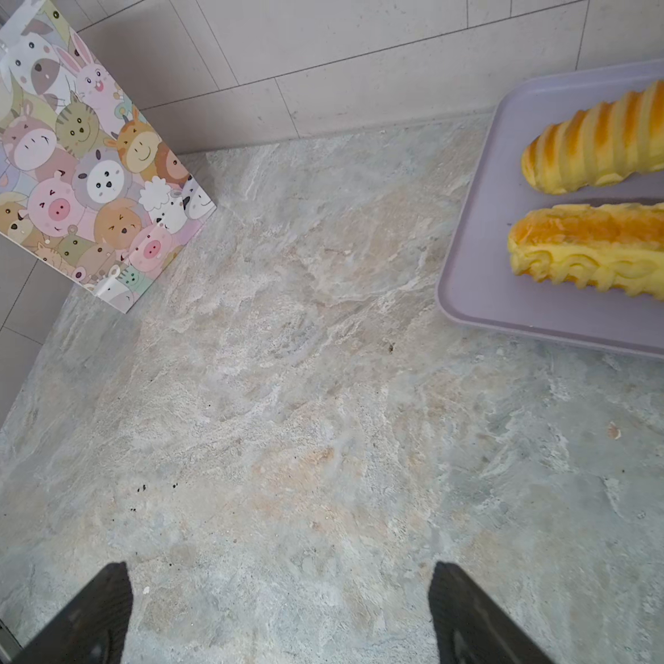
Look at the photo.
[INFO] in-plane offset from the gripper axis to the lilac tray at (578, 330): Right: 249 mm / down: 26 mm.
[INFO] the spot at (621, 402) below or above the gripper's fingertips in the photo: Above.
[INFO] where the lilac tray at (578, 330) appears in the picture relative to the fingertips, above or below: Above.
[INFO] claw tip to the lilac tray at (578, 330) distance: 337 mm.
